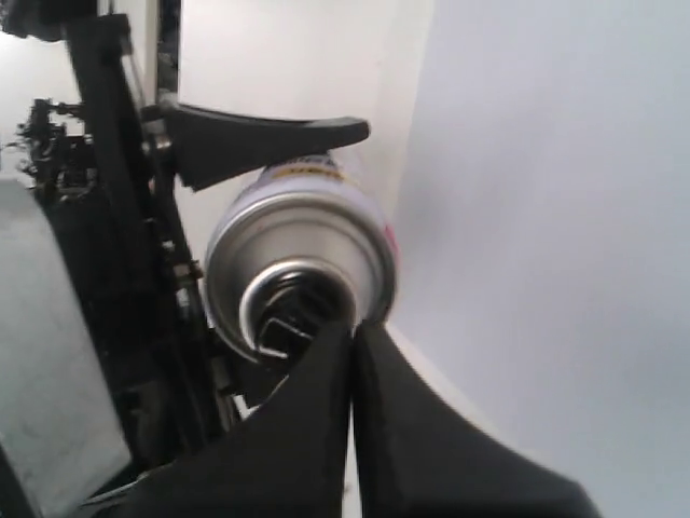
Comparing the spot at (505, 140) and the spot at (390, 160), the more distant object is the spot at (390, 160).
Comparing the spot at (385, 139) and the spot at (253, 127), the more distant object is the spot at (385, 139).
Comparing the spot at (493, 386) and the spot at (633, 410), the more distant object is the spot at (493, 386).
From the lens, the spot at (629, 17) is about 19.5 cm away.
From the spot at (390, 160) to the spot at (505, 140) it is 9.8 cm.
